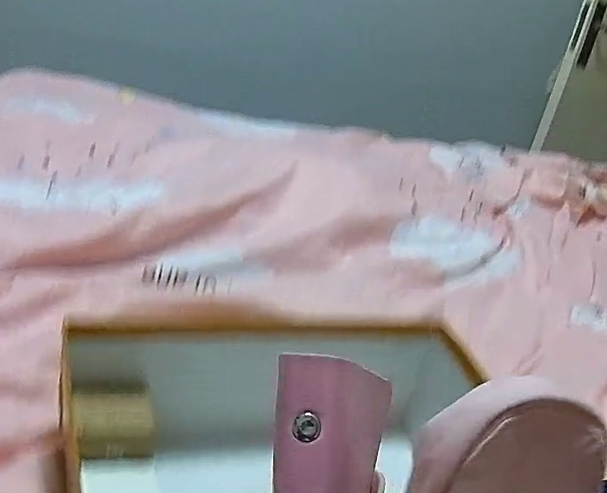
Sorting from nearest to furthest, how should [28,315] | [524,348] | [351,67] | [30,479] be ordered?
[30,479], [28,315], [524,348], [351,67]

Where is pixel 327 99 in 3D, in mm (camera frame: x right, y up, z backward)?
(78, 499, -2158)

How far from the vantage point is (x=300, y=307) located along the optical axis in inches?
24.27

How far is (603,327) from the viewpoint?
79.6 centimetres

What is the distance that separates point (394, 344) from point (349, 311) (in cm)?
14.4

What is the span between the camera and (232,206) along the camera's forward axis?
28.75 inches

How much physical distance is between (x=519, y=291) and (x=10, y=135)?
770 mm

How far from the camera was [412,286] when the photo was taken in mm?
747

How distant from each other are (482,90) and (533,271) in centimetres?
147.7

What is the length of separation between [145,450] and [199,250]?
0.308 meters

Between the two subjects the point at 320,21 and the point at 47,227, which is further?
the point at 320,21

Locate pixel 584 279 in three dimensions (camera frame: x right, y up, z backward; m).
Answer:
(0.454, -0.042, -0.982)

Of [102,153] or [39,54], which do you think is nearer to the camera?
[102,153]

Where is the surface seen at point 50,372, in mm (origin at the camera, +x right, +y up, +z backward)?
(-194, -91, -462)

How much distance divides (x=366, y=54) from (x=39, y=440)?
1.917 m

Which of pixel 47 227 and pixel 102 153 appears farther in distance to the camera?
pixel 102 153

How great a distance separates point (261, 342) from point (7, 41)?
1755mm

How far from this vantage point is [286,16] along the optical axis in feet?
6.570

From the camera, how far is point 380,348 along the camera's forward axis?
0.498 metres

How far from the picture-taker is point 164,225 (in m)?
0.678

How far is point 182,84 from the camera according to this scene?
2.010m

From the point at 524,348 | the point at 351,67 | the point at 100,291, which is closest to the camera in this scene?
the point at 100,291

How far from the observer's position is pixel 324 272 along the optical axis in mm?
684
